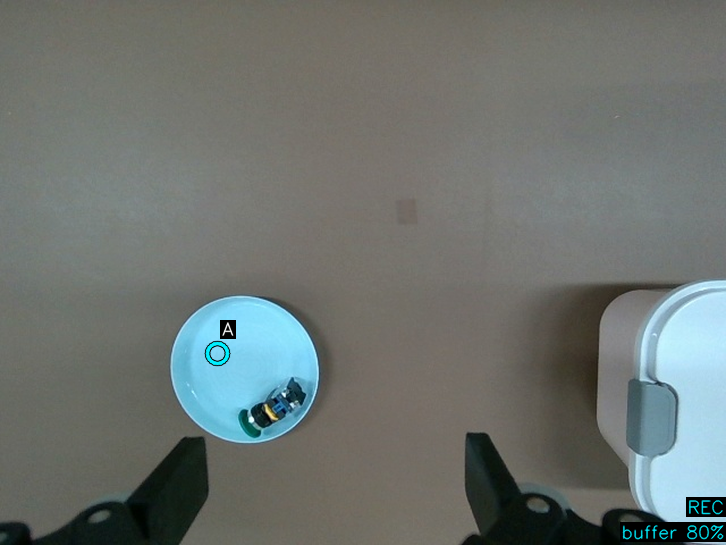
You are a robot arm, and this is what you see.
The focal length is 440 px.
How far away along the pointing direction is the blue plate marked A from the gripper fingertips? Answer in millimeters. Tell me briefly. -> I'd say 383 millimetres.
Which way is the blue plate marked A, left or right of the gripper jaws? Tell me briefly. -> I'm going with left.
